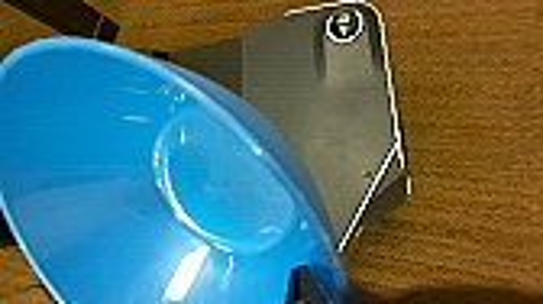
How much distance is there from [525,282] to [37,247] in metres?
0.648

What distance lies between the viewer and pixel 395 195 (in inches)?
16.54

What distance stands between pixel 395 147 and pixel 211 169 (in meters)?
0.307

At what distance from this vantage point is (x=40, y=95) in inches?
5.34

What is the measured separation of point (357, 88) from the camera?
433 millimetres

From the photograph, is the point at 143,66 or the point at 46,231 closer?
the point at 143,66

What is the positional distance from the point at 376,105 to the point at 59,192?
38.4 centimetres

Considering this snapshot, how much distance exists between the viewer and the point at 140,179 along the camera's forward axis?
7.31 inches

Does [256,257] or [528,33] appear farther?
[528,33]

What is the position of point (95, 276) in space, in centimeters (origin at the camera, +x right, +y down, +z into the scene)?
(-10.0, 7.1, 16.6)

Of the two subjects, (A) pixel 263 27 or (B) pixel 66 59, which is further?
(A) pixel 263 27

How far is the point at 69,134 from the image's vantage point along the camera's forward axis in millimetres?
156

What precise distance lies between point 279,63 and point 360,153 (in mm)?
198

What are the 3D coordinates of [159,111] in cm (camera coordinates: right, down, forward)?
(-6.1, -2.2, 16.0)

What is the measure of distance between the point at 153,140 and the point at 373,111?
1.081 ft

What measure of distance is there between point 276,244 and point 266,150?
9.8 cm

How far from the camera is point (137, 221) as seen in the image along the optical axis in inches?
7.19

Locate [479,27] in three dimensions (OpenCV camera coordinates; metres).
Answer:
(0.360, -0.215, 0.502)

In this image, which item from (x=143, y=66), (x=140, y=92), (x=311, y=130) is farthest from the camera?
(x=311, y=130)

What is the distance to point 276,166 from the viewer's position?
0.086 meters

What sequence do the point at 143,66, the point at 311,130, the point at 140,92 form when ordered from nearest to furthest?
the point at 143,66 → the point at 140,92 → the point at 311,130

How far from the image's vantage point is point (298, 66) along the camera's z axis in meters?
0.467

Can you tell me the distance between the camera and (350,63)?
44.4 cm
